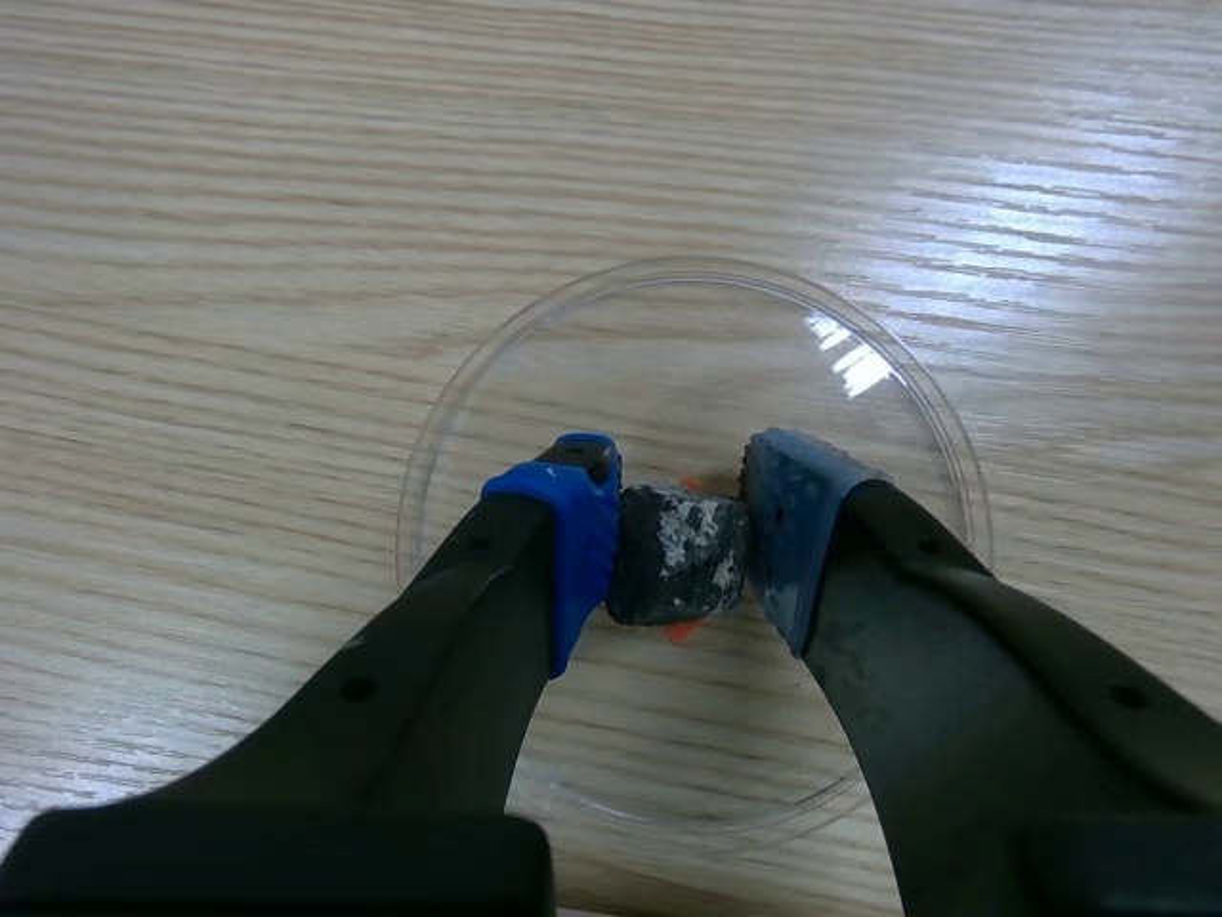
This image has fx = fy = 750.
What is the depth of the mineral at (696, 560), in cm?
13.1
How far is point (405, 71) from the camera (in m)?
0.14
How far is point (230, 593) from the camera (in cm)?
13.2
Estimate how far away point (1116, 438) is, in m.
0.12
